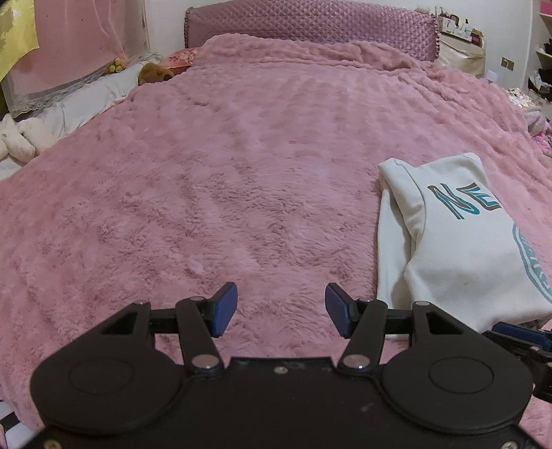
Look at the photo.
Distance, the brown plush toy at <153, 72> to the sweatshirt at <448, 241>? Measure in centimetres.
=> 158.0 centimetres
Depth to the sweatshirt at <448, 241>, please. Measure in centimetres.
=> 24.0 centimetres
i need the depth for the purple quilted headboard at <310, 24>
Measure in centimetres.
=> 141.6 centimetres
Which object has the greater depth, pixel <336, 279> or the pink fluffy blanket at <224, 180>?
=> the pink fluffy blanket at <224, 180>
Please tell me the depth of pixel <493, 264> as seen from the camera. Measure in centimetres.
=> 21.1 centimetres
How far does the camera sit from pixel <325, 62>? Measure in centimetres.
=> 119.6 centimetres
